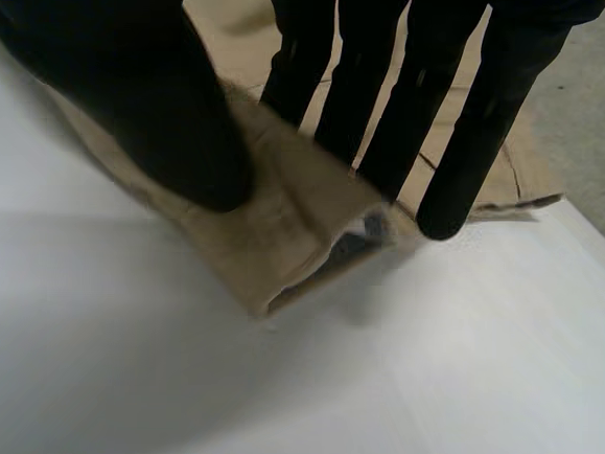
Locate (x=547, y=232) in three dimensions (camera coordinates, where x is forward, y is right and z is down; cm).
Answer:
(37.0, 22.4, 0.5)

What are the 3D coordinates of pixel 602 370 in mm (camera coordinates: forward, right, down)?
(229, 172, 83)

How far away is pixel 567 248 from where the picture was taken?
374 mm

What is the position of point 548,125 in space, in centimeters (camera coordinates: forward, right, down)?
(61.4, 37.3, -15.5)

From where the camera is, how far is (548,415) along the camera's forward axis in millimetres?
174

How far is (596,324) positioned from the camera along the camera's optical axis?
277mm

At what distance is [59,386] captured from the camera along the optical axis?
0.112 m

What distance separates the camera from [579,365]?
21.7cm

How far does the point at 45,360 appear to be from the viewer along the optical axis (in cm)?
11.6

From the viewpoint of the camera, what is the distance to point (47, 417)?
0.349 feet

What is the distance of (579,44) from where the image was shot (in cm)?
58.9

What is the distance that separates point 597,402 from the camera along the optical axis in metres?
0.203
